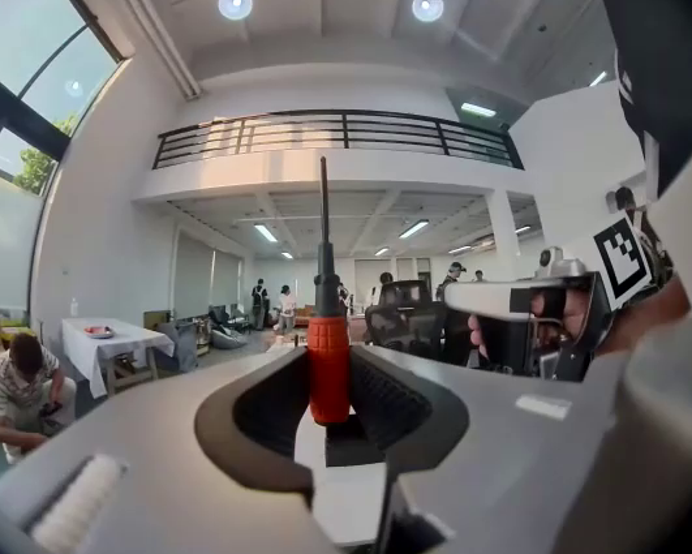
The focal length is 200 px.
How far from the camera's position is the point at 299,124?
2.332m

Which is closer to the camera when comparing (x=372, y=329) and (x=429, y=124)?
(x=372, y=329)

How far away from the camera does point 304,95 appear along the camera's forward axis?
244.8cm

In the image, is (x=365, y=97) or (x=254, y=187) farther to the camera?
(x=365, y=97)

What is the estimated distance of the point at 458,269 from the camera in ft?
11.612

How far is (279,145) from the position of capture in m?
2.308

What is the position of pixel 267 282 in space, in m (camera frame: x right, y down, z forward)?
(-2.673, 0.214, 6.449)

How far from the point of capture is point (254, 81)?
2362 millimetres

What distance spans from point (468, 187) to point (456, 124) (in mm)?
1402

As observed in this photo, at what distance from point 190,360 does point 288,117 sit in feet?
14.498

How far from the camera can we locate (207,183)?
1.961 m

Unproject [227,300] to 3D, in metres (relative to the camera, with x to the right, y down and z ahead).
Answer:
(-3.753, 0.825, 5.664)

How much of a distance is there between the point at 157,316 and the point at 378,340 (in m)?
3.695

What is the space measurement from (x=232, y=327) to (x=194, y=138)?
17.096 ft

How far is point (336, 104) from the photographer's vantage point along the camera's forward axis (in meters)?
2.497

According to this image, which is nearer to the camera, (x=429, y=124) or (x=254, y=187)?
(x=254, y=187)

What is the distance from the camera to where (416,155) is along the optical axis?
88.69 inches
